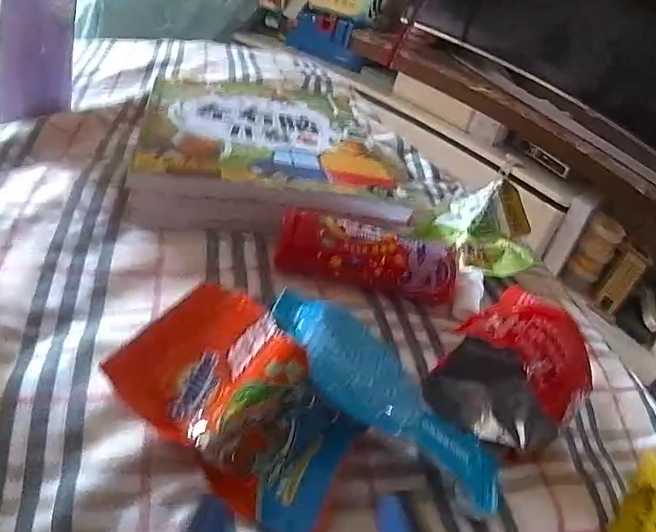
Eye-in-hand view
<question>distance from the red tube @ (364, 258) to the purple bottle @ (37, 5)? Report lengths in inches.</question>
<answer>The distance is about 11 inches.</answer>
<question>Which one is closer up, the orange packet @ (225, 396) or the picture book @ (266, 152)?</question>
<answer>The orange packet, it seems.</answer>
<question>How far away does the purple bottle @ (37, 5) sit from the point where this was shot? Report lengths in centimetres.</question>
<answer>Roughly 28 centimetres.</answer>
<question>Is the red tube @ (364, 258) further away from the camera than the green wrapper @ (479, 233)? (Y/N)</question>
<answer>N</answer>
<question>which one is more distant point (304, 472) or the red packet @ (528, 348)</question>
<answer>The red packet @ (528, 348), by depth.</answer>
